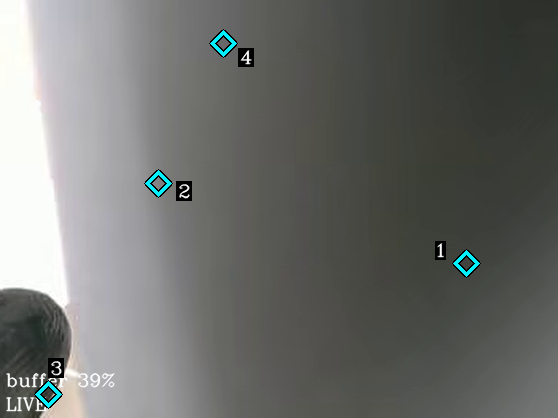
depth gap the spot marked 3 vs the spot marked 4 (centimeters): 4.2
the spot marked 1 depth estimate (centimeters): 4.9
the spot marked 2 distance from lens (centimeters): 5.2
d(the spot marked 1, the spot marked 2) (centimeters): 2.4
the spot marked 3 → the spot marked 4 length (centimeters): 6.4
